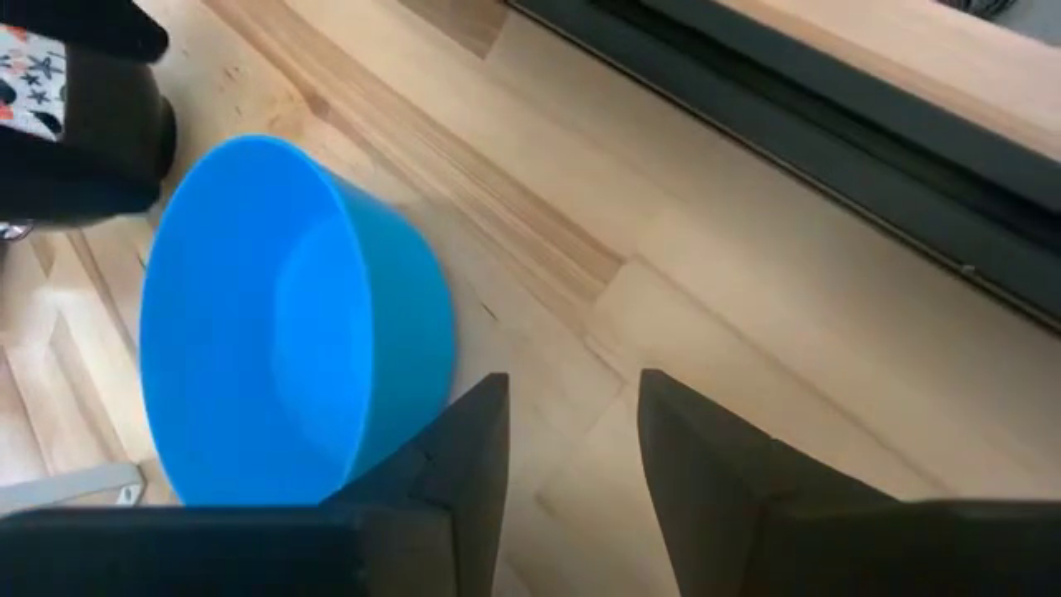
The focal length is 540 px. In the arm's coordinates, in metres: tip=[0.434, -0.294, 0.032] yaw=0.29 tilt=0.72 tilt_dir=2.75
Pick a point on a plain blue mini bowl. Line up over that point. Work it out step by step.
Plain blue mini bowl: at (295, 315)
Going straight down, the gripper lands at: (646, 381)
Gap right in the image ~ -0.136 m
Gap up in the image ~ 0.019 m
Image right, in the arm's axes = (cos(yaw), sin(yaw)) = (cos(0.29), sin(0.29)) = (0.958, 0.286)
Image up, in the arm's axes = (-sin(yaw), cos(yaw)) = (-0.286, 0.958)
Move = gap right * image right + gap up * image up = -0.136 * (0.958, 0.286) + 0.019 * (-0.286, 0.958) = (-0.136, -0.021) m
Goal = tip + move = (0.434, -0.294) + (-0.136, -0.021) = (0.298, -0.315) m
Distance to move = sqrt((-0.136)**2 + (-0.021)**2) = 0.138 m
Lined up before moving (within 0.02 m)? 0.138 >= 0.02, so no
